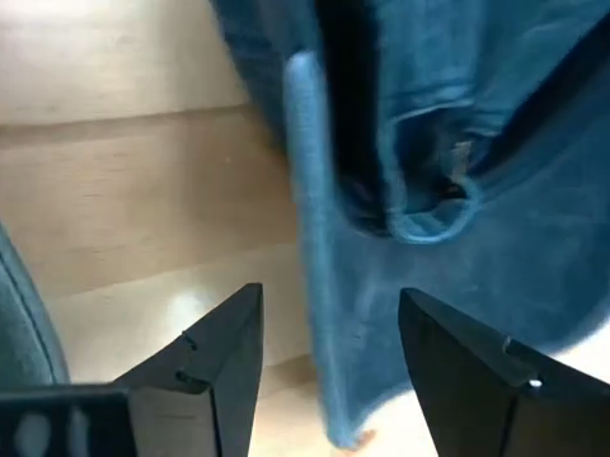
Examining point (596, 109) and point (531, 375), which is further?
point (596, 109)

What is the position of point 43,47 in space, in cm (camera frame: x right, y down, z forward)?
(-7.2, -5.0, 11.2)

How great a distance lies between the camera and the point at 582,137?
0.158 metres

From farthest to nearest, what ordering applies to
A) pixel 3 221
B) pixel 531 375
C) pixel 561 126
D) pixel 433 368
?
pixel 561 126
pixel 3 221
pixel 433 368
pixel 531 375

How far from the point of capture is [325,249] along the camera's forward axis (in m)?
0.100

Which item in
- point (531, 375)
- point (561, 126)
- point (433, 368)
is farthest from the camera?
point (561, 126)

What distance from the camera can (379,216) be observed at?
146 millimetres

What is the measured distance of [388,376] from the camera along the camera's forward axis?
15.8 cm

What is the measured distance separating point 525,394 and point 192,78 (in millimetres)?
123

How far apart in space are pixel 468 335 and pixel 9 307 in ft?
0.377

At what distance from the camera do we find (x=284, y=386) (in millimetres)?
159

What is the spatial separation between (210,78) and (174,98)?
0.54 inches

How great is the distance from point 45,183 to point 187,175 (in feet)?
0.133

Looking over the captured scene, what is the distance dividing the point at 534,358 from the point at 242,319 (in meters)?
0.053

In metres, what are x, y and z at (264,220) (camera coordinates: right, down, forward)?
(-0.014, -0.003, 0.148)

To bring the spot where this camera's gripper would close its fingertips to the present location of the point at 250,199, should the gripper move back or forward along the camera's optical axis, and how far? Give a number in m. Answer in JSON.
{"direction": "forward", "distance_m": 0.036}

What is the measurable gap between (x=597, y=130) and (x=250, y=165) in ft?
0.427

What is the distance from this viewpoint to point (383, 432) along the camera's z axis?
18.4cm

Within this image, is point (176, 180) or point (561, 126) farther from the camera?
point (561, 126)

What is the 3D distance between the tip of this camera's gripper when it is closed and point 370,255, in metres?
0.051

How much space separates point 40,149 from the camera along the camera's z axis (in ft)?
0.376

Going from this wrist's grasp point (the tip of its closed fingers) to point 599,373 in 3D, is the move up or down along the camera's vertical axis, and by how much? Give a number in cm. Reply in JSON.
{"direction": "down", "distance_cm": 7.4}

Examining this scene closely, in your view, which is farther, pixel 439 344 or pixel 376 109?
pixel 376 109

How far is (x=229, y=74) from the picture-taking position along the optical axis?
0.137 metres

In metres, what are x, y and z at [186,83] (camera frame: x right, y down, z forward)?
(-0.038, -0.046, 0.131)

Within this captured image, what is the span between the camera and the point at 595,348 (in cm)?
25.9

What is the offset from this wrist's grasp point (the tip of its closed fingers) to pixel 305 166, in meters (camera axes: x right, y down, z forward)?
(-0.009, -0.034, -0.019)
